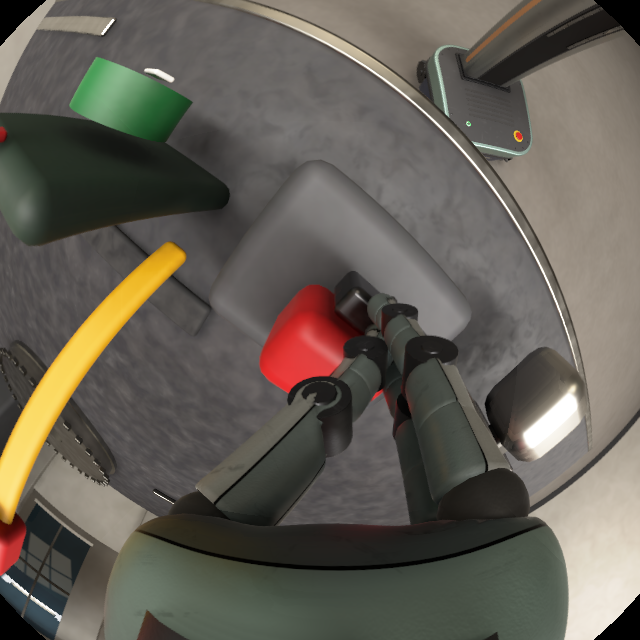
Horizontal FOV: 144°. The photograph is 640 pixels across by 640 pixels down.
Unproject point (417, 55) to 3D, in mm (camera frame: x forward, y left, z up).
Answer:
(634, -443, 1201)

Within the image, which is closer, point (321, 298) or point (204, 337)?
point (321, 298)

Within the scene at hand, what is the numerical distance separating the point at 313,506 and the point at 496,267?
694 mm

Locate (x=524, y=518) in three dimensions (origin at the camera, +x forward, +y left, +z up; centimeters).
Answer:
(2.2, -3.2, -3.1)

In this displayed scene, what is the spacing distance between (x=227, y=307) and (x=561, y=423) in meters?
0.341

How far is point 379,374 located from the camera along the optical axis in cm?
9.2

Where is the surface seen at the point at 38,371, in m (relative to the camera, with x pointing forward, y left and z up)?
(0.414, 0.858, -0.157)

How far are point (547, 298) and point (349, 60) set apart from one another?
0.429 m

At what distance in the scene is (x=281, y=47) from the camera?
172 mm

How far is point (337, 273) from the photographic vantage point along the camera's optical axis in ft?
0.599

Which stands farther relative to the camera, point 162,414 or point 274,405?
point 162,414

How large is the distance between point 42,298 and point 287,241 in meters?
0.653

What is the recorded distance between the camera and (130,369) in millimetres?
389

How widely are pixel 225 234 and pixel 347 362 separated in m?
0.252

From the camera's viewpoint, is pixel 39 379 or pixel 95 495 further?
pixel 95 495

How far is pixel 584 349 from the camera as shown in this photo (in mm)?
1212

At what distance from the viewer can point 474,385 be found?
1.171 ft

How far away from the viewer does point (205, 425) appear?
43.3 centimetres

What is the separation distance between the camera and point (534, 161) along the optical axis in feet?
2.558

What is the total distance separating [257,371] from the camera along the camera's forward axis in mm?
363

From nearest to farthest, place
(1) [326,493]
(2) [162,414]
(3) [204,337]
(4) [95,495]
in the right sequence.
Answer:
(3) [204,337] < (2) [162,414] < (1) [326,493] < (4) [95,495]

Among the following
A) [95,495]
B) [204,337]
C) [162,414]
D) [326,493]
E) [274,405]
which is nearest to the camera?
[204,337]

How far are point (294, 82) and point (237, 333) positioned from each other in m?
0.330
